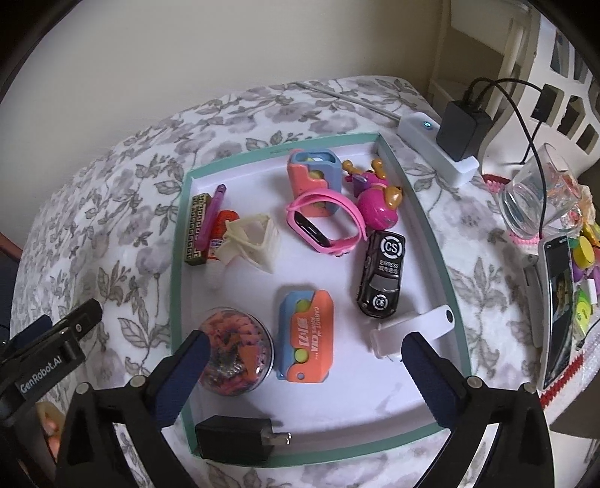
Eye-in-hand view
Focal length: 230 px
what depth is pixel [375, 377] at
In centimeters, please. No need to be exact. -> 16 cm
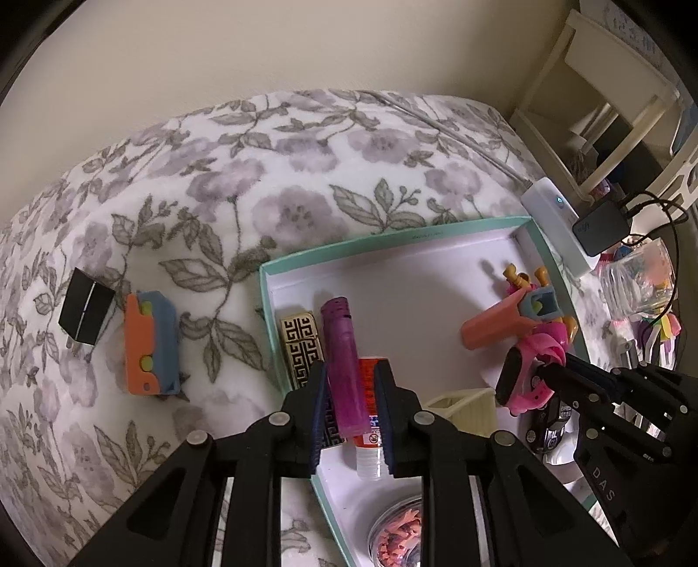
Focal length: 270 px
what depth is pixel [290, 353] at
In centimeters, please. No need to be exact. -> 15 cm
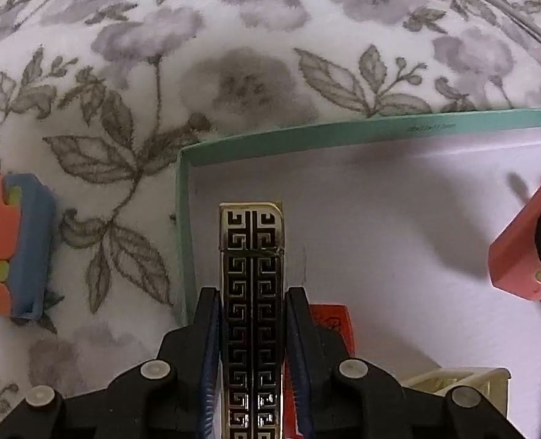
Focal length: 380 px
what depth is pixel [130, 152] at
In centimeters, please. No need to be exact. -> 18 cm
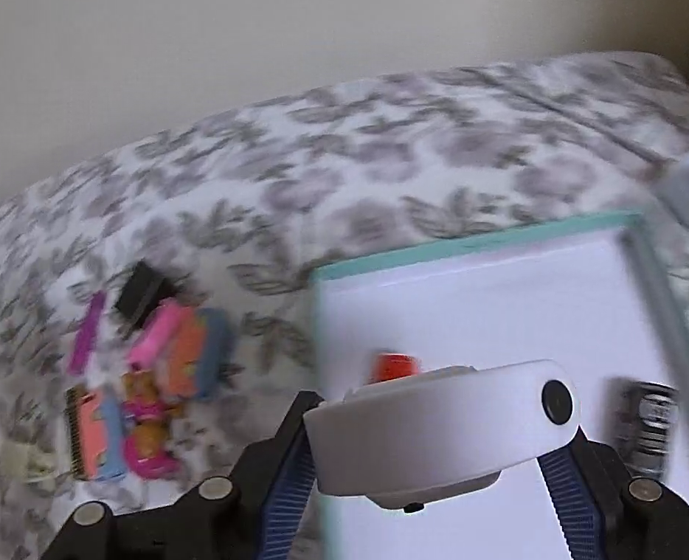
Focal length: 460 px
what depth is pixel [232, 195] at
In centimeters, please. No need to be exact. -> 42 cm
